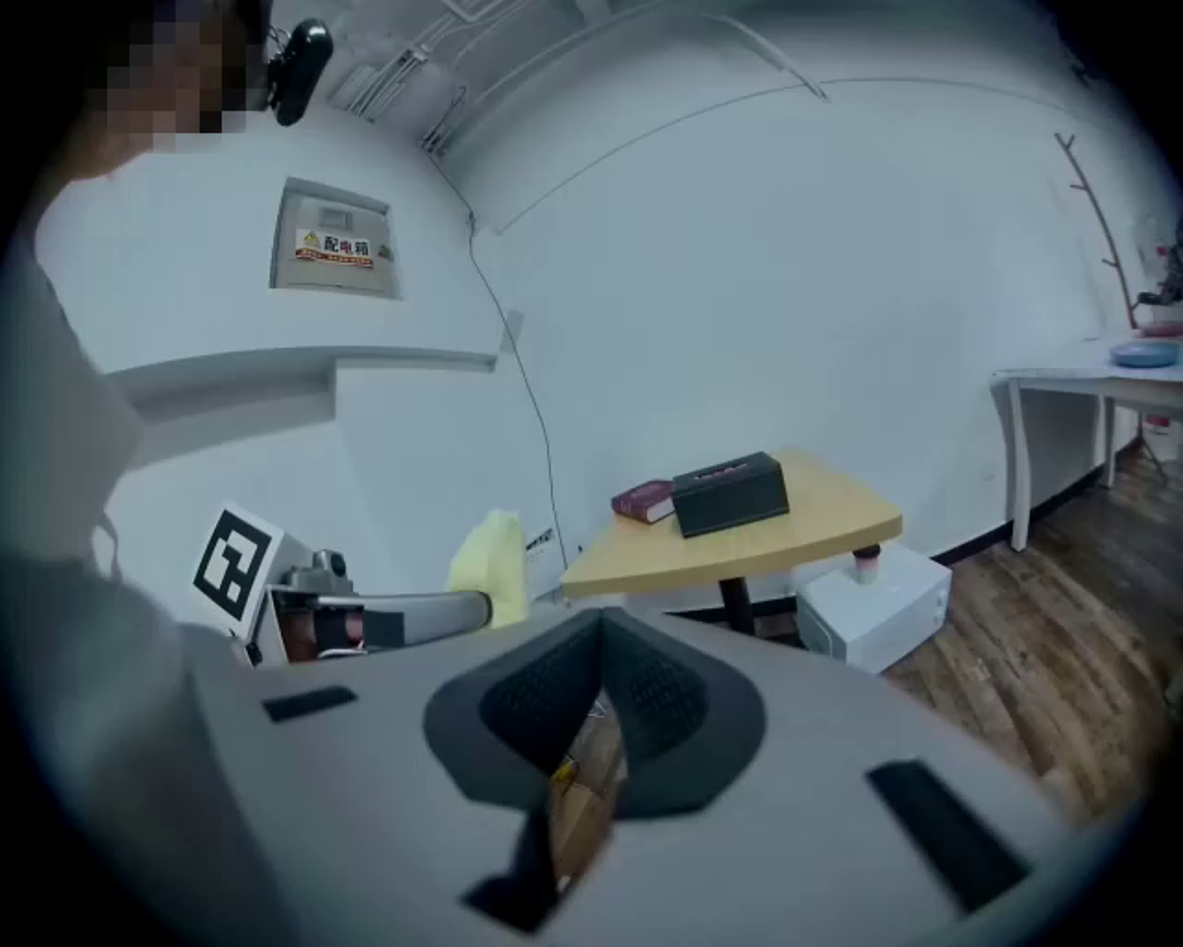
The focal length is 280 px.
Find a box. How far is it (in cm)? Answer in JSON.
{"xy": [731, 494], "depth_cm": 45.4}
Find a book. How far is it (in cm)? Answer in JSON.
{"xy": [646, 502], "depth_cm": 67.5}
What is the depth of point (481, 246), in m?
1.067
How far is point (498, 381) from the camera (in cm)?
116.6
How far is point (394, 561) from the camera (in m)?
0.659
